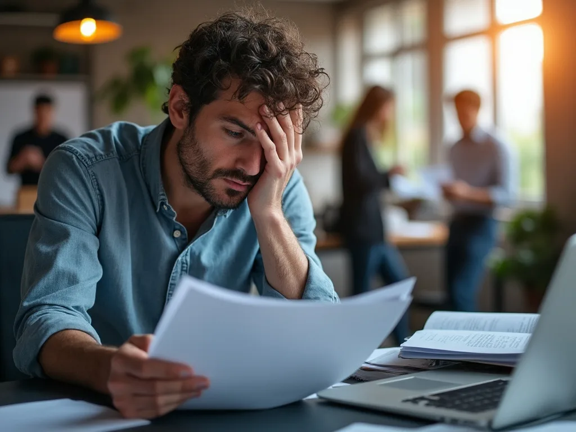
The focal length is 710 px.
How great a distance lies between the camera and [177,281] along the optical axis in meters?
1.34

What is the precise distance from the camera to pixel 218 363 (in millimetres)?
764

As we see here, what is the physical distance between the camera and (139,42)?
24.0ft

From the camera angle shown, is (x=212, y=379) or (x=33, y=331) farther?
(x=33, y=331)

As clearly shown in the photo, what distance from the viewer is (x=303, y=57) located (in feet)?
4.48

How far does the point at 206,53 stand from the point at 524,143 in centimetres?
438

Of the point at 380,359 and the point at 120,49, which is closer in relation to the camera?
the point at 380,359

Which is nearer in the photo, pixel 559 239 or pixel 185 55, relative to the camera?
pixel 185 55

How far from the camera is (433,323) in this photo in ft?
4.04

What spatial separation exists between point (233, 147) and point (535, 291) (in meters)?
3.33

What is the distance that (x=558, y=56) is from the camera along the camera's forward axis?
4.16 meters

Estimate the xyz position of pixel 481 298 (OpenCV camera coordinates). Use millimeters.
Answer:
(1455, 625, 5371)

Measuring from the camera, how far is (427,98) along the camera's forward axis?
6.38 m

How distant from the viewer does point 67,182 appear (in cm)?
126

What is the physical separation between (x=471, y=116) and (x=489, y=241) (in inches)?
28.5

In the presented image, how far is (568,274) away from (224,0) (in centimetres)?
720

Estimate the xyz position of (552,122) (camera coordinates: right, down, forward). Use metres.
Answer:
(1.60, -0.56, 4.31)

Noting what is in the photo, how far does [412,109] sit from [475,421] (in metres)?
6.17

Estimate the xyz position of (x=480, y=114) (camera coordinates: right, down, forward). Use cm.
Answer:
(152, -80, 564)

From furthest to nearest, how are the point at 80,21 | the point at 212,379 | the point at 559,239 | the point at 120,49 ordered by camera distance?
the point at 120,49 > the point at 559,239 > the point at 80,21 > the point at 212,379

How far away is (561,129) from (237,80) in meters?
3.47

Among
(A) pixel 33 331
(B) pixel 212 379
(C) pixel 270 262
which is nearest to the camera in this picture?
(B) pixel 212 379

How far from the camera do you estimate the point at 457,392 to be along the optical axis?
854 mm
